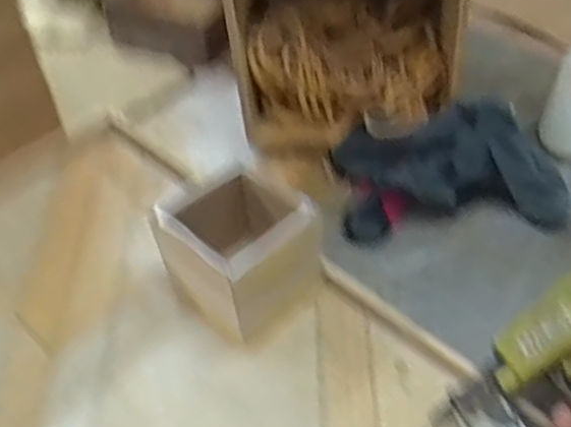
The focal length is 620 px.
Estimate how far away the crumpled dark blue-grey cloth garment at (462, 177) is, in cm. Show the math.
Opposite edges: (339, 177), (552, 160)
True size ≈ 19.0 cm
Size in the image = sqrt((552 - 339)^2 + (177 - 160)^2) = 214 px
Depth = focal length * true size / size in the image = 620 * 19.0 / 214 = 55.0 cm
